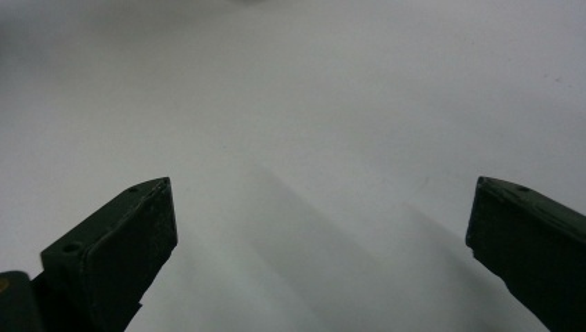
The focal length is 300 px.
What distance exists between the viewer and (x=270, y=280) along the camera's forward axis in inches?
4.56

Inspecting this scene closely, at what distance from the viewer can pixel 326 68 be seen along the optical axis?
166mm

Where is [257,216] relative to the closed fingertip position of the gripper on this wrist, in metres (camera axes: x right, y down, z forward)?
(-0.024, 0.013, 0.018)

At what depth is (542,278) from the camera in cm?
6.6

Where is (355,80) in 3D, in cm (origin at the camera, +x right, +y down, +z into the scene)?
(3.4, -4.5, 15.8)

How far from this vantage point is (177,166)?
15.1cm

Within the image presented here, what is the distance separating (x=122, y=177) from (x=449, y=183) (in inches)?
6.09

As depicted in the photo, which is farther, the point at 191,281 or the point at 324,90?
the point at 324,90

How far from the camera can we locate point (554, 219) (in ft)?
0.207

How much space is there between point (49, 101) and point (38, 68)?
43 millimetres

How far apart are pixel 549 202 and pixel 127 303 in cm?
10.0

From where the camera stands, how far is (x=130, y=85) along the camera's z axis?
18.8 cm

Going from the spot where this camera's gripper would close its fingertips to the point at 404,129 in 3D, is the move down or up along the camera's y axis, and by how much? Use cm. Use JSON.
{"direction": "up", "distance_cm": 2.6}

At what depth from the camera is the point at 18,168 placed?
16.9 cm

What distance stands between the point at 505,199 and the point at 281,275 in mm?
79

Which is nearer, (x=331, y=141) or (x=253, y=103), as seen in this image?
(x=331, y=141)

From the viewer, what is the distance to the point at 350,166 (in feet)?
0.439

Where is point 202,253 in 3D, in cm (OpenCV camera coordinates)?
(-3.7, 3.7, 12.6)

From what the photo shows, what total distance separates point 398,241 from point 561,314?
0.177ft

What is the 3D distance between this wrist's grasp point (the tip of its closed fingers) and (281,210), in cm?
2.4

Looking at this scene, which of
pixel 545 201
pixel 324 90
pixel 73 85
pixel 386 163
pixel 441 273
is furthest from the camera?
pixel 73 85

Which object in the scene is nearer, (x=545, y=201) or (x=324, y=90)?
(x=545, y=201)

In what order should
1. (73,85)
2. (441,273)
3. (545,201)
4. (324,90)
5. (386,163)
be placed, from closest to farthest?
(545,201) < (441,273) < (386,163) < (324,90) < (73,85)

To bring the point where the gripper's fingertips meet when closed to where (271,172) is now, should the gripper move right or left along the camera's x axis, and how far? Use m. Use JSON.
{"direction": "left", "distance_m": 0.018}

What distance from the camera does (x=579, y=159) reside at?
0.118 meters

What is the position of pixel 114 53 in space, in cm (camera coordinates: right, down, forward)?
(-12.5, -8.0, 20.9)

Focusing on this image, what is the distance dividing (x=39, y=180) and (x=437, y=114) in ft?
0.686
